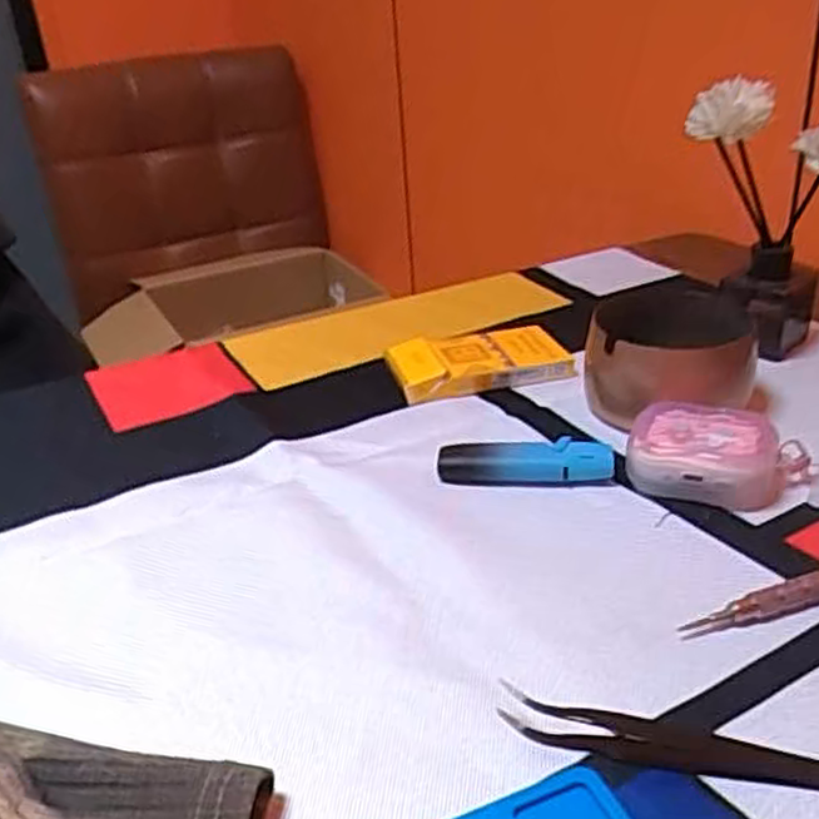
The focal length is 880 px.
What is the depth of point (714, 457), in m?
0.393
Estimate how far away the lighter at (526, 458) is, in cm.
41.8
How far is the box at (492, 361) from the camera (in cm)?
52.0
